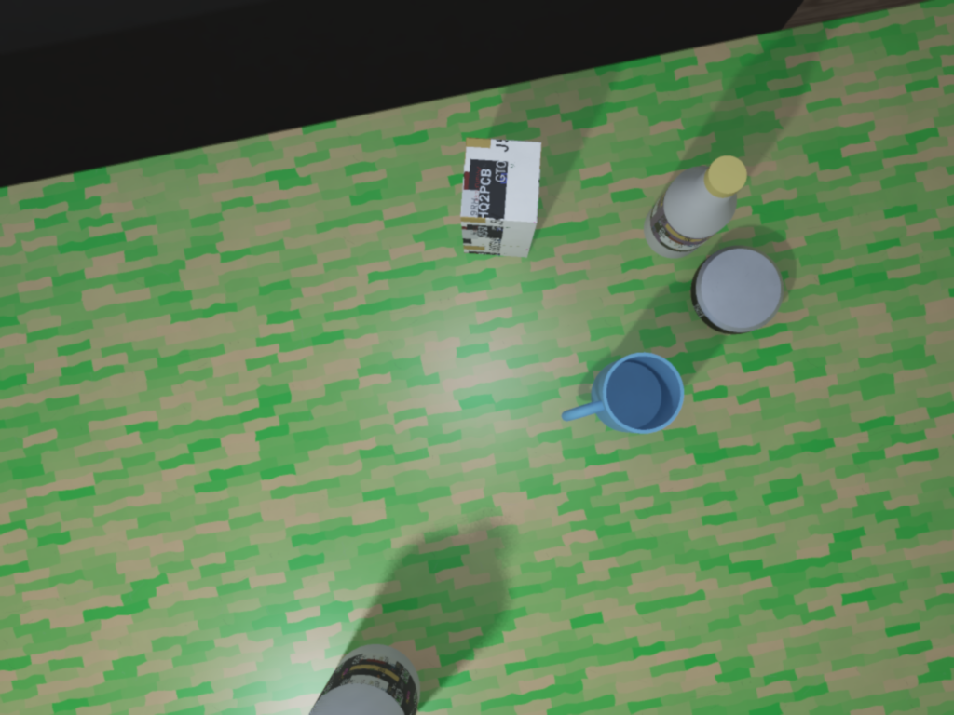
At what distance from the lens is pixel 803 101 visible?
106.2cm

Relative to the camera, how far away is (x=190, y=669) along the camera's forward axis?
40.52 inches

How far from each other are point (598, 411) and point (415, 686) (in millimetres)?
310

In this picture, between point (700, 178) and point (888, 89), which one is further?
point (888, 89)

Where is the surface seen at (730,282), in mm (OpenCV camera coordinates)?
(245, -72, 1016)

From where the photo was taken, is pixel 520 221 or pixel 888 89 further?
pixel 888 89

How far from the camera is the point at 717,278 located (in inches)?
39.99

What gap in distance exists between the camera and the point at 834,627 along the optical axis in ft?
3.378

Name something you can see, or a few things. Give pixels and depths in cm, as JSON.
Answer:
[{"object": "can", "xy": [737, 290], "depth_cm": 101.5}, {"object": "box", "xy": [499, 195], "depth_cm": 86.9}]

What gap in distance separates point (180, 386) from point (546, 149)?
436 millimetres

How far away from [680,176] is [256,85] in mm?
955

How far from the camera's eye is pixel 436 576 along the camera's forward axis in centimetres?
103.4

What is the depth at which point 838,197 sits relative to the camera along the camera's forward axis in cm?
105.6

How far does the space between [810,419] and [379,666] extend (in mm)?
480

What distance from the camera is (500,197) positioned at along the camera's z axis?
86.9 cm

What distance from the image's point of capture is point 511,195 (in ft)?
2.852

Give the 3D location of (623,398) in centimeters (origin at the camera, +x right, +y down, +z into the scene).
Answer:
(14.5, 4.1, 104.0)

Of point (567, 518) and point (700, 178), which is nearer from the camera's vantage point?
point (700, 178)
